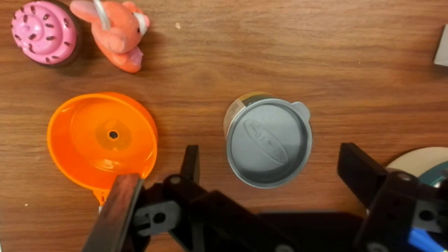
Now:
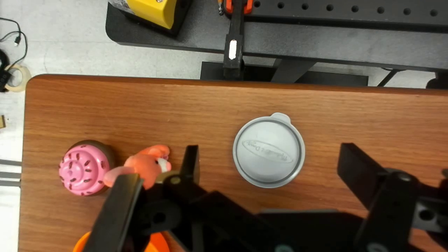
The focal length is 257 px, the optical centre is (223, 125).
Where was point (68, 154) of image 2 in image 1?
[20, 9]
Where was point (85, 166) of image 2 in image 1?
[44, 20]
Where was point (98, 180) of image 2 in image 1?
[64, 41]
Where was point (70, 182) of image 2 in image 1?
[29, 41]
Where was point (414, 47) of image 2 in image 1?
out of view
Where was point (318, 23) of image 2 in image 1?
out of view
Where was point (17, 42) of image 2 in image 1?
out of view
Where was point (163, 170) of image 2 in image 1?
[141, 24]
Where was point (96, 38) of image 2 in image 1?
out of view
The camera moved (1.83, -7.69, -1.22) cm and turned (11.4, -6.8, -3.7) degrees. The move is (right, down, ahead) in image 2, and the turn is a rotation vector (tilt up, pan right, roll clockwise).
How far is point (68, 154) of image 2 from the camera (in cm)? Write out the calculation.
Match in image 1: (20, 9)
Lens distortion: small
Without the rotation = (20, 9) rotated by (-11.4, 6.8, 3.7) degrees = (82, 62)
Disparity in y = 62 - 154 = -92 px
Pixels from centre = 62 - 125 = -63 px
Depth = (focal length × move down - pixels from centre × move ahead) / disparity = (257 × (-7.69) - (-63) × (-1.22)) / (-92) = (-1976.33 - 76.86) / (-92) = -2053.19 / (-92) = 22.3 cm
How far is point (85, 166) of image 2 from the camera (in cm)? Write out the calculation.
Match in image 1: (44, 20)
Lens distortion: small
Without the rotation = (44, 20) rotated by (-11.4, 6.8, 3.7) degrees = (99, 72)
Disparity in y = 72 - 166 = -94 px
Pixels from centre = 72 - 125 = -53 px
Depth = (focal length × move down - pixels from centre × move ahead) / disparity = (257 × (-7.69) - (-53) × (-1.22)) / (-94) = (-1976.33 - 64.66) / (-94) = -2040.99 / (-94) = 21.7 cm
